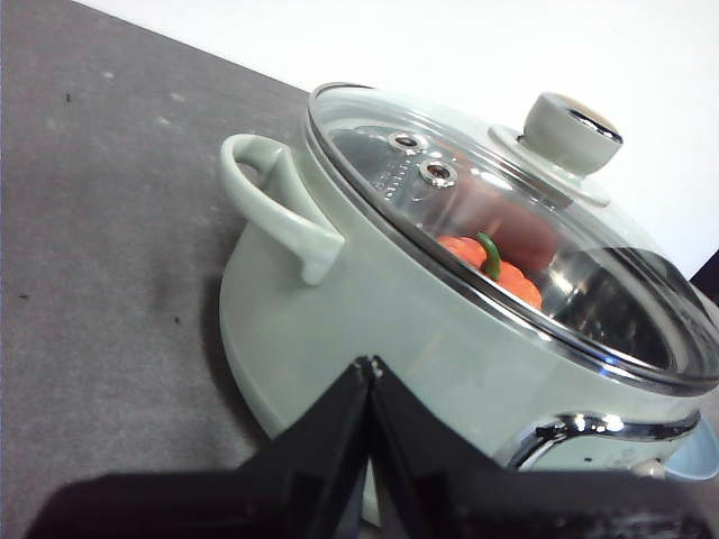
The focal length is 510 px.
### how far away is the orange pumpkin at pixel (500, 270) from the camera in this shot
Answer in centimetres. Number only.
29.1

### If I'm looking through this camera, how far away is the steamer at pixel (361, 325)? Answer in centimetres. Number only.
19.2

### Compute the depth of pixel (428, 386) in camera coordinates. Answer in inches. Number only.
7.2

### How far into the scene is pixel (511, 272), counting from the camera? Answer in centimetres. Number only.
29.6

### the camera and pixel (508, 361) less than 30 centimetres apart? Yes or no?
yes

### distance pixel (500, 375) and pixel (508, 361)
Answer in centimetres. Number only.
0.6

